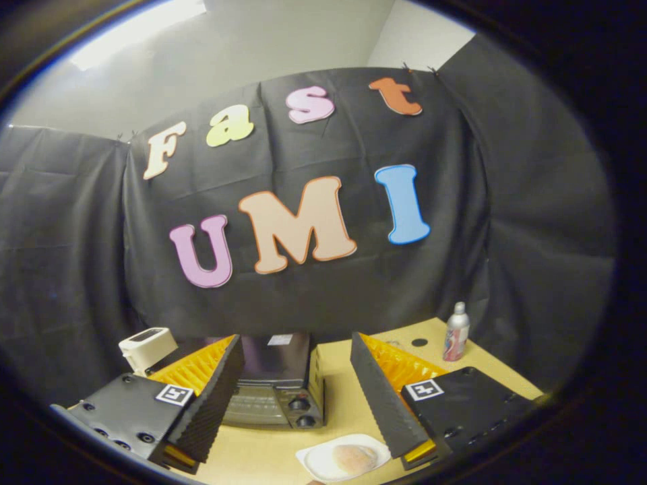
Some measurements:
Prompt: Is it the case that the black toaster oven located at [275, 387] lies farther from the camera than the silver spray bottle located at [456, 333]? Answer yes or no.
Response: no

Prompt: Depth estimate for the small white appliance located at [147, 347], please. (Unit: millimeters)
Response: 453 mm

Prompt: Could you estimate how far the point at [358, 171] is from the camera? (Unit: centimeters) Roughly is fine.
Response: 72 cm

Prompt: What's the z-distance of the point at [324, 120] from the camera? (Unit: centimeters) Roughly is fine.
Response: 73 cm

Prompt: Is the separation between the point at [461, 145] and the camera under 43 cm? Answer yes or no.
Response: no

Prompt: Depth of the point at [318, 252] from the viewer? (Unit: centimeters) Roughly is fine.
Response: 73 cm

